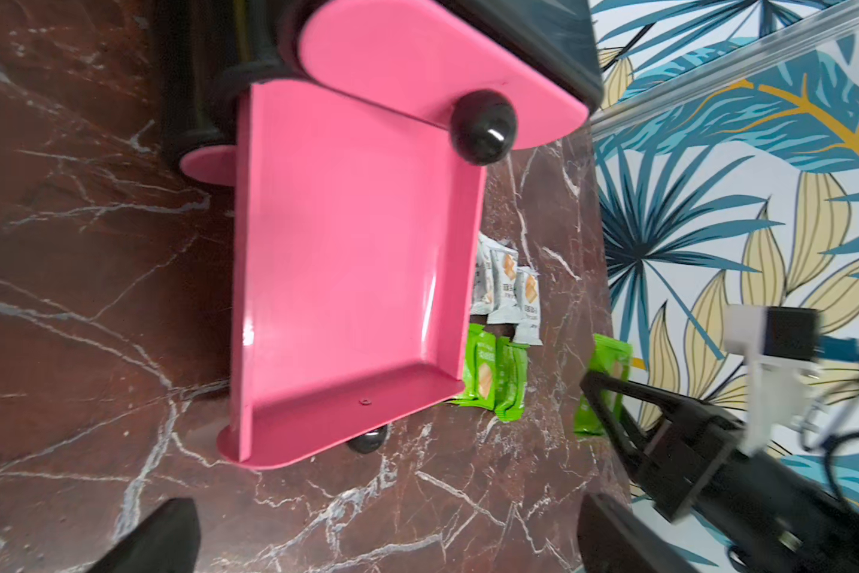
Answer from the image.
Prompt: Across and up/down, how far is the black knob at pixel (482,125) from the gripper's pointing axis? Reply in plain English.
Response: The alignment correction needed for the black knob at pixel (482,125) in the end effector's frame is 4.1 centimeters right and 6.7 centimeters up.

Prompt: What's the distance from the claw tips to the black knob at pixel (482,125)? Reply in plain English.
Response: approx 14.6 centimeters

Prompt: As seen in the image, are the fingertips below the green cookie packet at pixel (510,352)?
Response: Yes.

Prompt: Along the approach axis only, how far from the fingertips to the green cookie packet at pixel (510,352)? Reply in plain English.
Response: 28.7 centimeters.

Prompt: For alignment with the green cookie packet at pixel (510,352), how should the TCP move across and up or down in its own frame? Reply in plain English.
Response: The gripper should go 13.0 centimeters right and 16.3 centimeters down.

